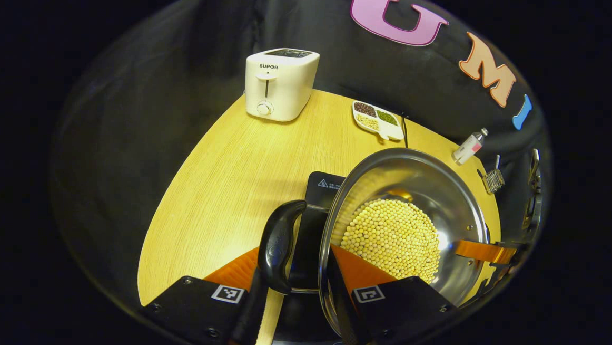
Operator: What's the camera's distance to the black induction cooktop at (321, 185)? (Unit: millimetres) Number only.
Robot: 221
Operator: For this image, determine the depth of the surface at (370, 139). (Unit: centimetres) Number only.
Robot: 39.5
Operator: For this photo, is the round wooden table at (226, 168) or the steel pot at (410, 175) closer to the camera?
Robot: steel pot
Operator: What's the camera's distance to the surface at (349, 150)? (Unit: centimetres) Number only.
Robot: 35.0
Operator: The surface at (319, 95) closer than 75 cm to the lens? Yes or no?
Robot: Yes
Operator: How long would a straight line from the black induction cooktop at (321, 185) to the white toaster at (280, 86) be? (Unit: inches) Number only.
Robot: 8.7
